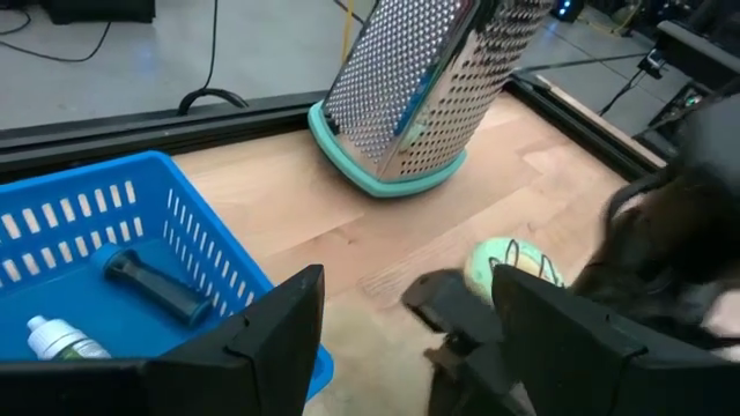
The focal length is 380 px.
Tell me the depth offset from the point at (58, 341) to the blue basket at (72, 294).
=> Roughly 3.1 cm.
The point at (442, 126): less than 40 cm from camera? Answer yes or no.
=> yes
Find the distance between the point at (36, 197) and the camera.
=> Around 17.1 cm.
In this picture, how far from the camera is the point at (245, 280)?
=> It's roughly 18.0 cm from the lens.
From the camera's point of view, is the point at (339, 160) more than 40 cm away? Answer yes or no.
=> no
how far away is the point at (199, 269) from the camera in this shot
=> The point at (199, 269) sits about 20.7 cm away.
